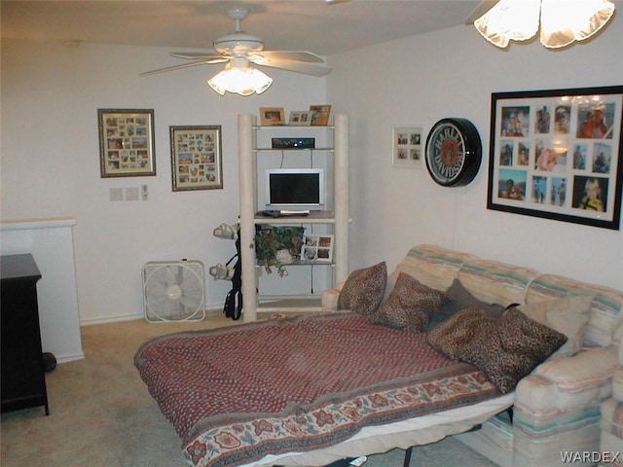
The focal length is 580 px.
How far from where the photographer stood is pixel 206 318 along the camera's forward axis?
17.6 feet

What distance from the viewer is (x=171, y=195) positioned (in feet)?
17.5

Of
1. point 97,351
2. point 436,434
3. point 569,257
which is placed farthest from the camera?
point 97,351

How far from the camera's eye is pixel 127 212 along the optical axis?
5.21 metres

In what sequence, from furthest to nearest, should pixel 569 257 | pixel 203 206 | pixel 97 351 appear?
pixel 203 206 > pixel 97 351 > pixel 569 257

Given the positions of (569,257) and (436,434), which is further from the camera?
(569,257)

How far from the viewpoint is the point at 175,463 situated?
3.06 meters

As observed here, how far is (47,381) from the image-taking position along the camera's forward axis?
4.01 metres

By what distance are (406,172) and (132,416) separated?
2.65m

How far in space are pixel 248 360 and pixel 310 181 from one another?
235 centimetres

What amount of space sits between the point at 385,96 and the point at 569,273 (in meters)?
2.19

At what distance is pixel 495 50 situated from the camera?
3.67 meters

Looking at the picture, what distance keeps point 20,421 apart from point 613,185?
359 centimetres

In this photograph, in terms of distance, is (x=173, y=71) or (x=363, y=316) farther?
(x=173, y=71)

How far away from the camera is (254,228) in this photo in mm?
5016

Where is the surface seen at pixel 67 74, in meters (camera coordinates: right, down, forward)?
(-2.01, -1.31, 4.82)

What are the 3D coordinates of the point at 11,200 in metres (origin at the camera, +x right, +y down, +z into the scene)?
(-2.45, -0.27, 4.76)

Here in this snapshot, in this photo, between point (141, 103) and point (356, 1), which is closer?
point (356, 1)

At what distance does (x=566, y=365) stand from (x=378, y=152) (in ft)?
8.69

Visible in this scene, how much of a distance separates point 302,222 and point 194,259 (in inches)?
47.9

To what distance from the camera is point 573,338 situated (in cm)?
286

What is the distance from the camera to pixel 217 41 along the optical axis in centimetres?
308

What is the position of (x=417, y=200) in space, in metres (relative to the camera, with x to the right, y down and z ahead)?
(0.81, -0.25, 4.50)
